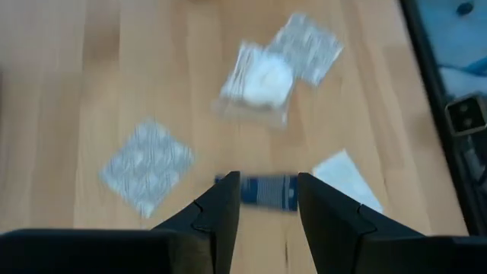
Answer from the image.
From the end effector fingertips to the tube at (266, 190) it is 17.8 centimetres.
